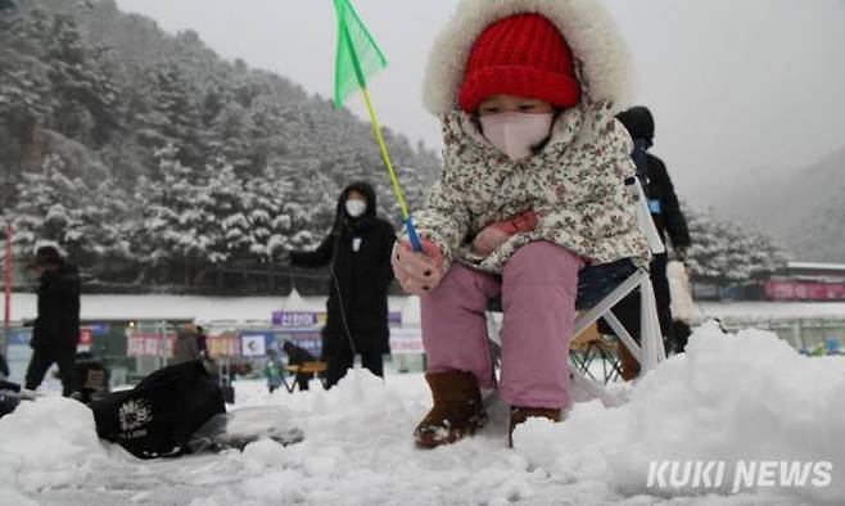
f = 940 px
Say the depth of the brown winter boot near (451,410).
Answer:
180.0 centimetres, roughly.
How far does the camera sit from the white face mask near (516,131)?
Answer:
186.4 centimetres or so.
